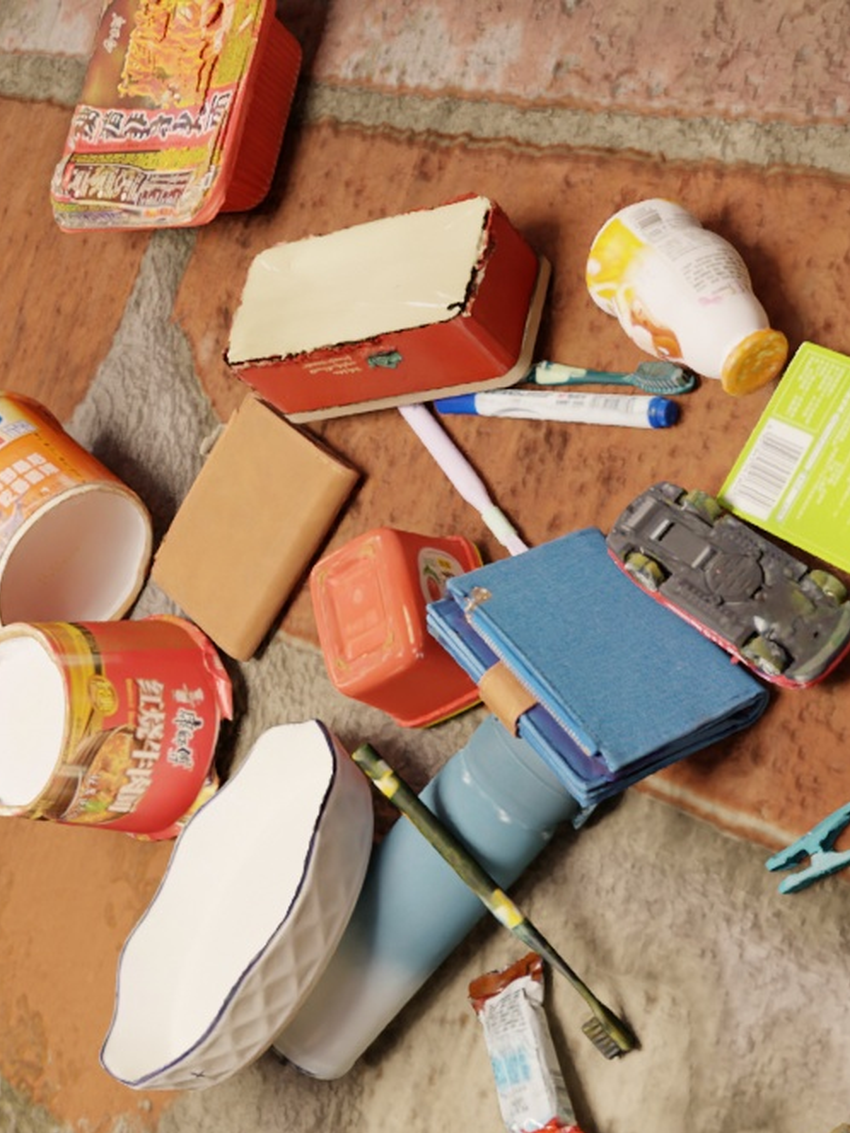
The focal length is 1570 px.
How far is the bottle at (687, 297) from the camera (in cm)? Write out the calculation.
Edges: (600, 228), (785, 367)
True size parallel to the image plane ≈ 10.9 cm
Apparent size = √((785 - 600)² + (367 - 228)²) = 231 px
Distance = focal length × true size / apparent size = 1570 × 10.9 / 231 = 74.1 cm
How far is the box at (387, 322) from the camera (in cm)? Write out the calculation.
Edges: (224, 358), (551, 274)
True size parallel to the image plane ≈ 18.2 cm
Apparent size = √((551 - 224)² + (358 - 274)²) = 338 px
Distance = focal length × true size / apparent size = 1570 × 18.2 / 338 = 84.5 cm
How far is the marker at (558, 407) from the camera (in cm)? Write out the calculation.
Edges: (434, 401), (678, 418)
True size parallel to the image plane ≈ 12.6 cm
Apparent size = √((678 - 434)² + (418 - 401)²) = 245 px
Distance = focal length × true size / apparent size = 1570 × 12.6 / 245 = 80.7 cm
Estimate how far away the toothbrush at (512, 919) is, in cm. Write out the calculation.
Edges: (355, 751), (626, 1052)
True size parallel to the image plane ≈ 18.7 cm
Apparent size = √((626 - 355)² + (1052 - 751)²) = 405 px
Distance = focal length × true size / apparent size = 1570 × 18.7 / 405 = 72.5 cm
